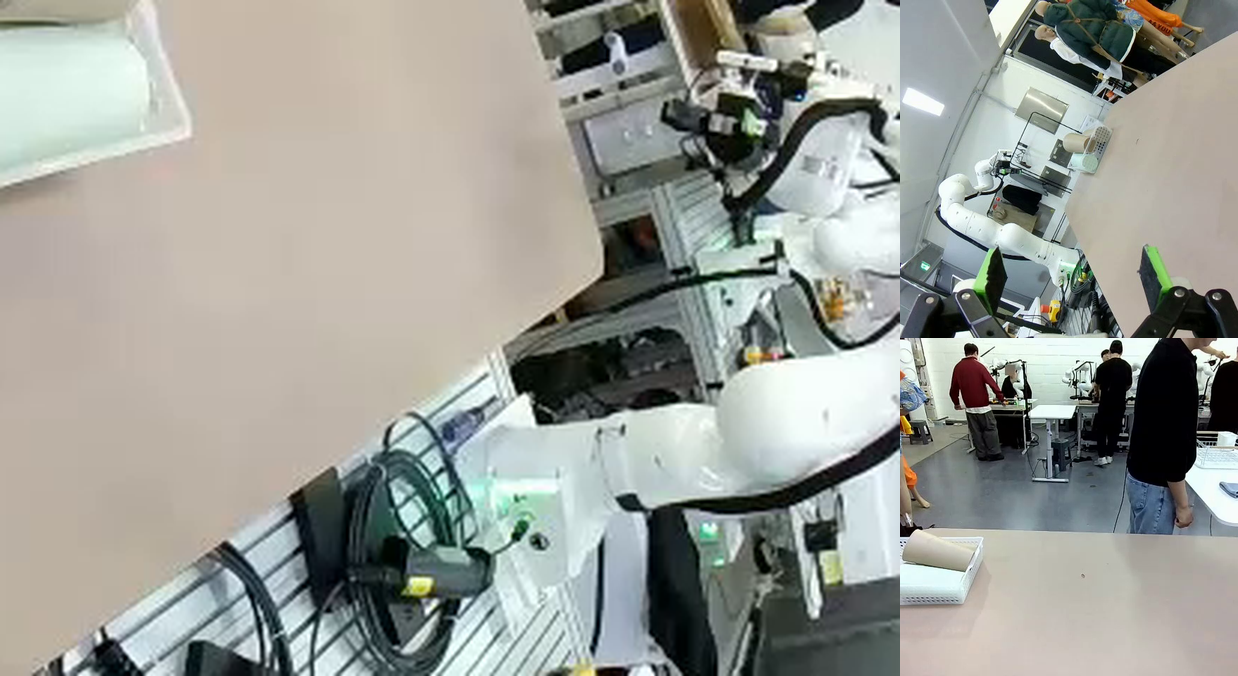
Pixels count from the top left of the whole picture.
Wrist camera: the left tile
Determine whether the point at (632, 6) is located at a distance greater than 160 centimetres from the camera.
=> yep
am i right that the point at (283, 121) is further from camera than the point at (88, 552)
=> yep
Estimate how far from the lens the point at (348, 488) is.
=> 98.4 centimetres
How much distance separates the camera from the point at (261, 435)?
=> 66.4 centimetres
Which sits closer to the camera, the point at (635, 615) or the point at (867, 602), in this frame?
=> the point at (635, 615)
From the point at (261, 435), how far is the point at (88, 552)?
=> 17.0 centimetres
How far is the point at (635, 615) located from the point at (867, 602)?
=> 325.7 centimetres
How far is it from the point at (348, 488) over to the point at (632, 6)?
=> 261.9 centimetres
